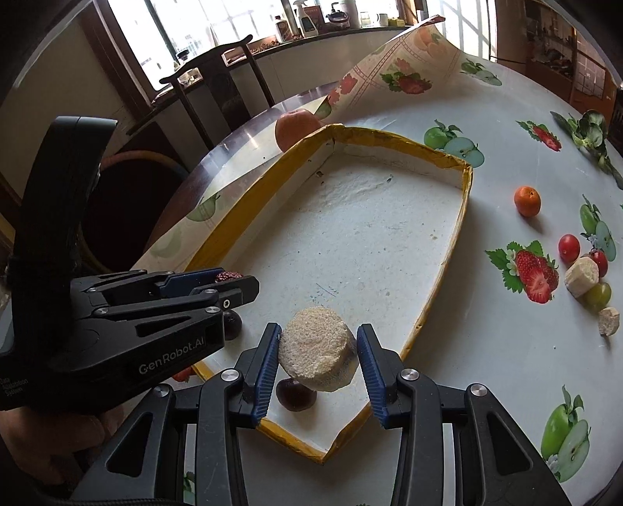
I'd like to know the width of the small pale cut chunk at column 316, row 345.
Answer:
0.041 m
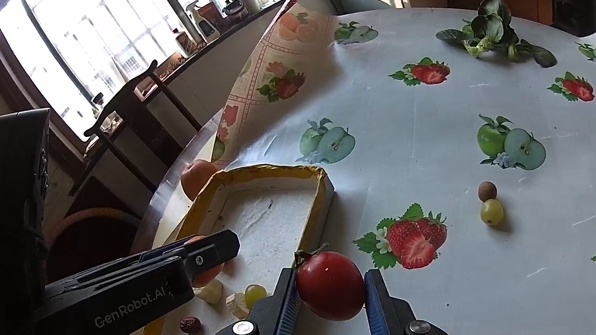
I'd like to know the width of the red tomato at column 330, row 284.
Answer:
0.027 m
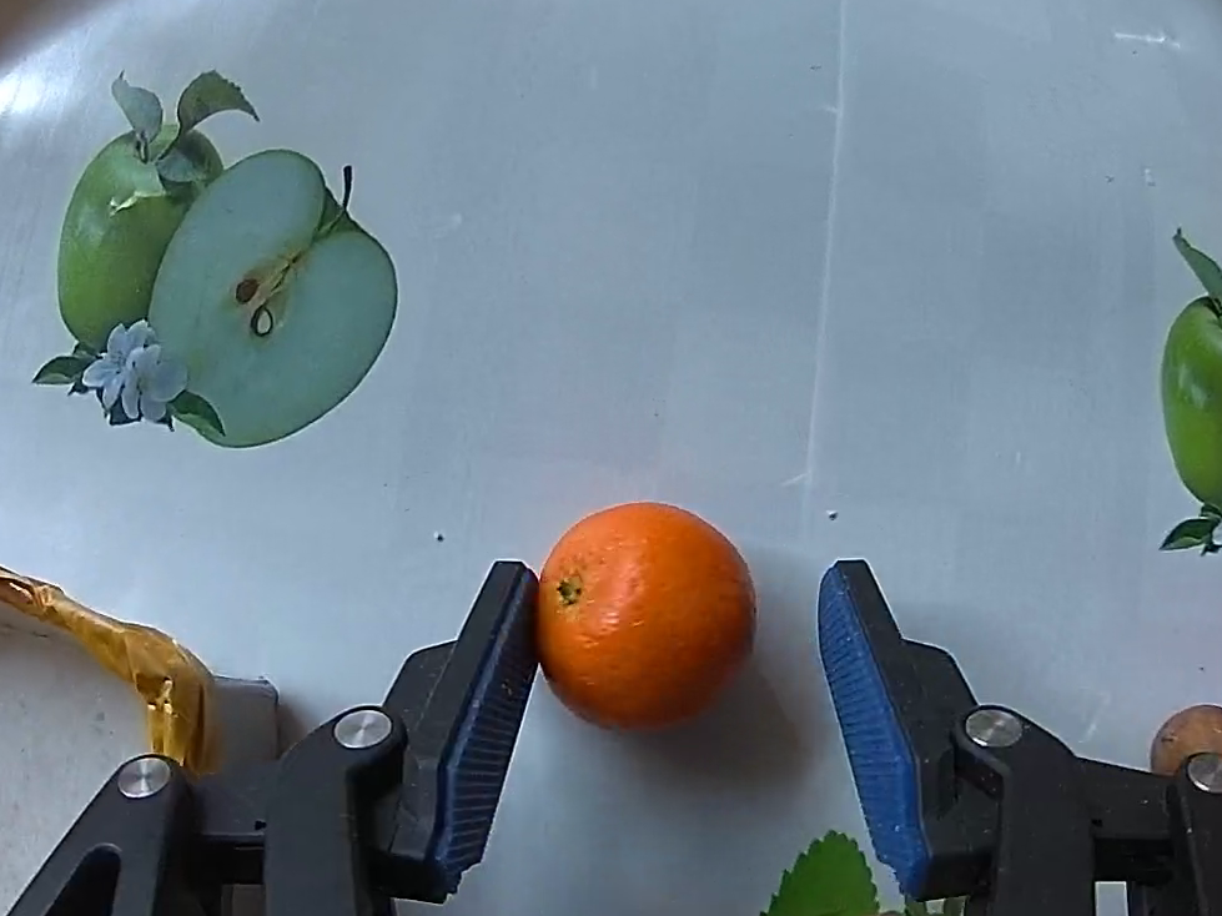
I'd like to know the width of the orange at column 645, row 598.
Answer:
0.033 m
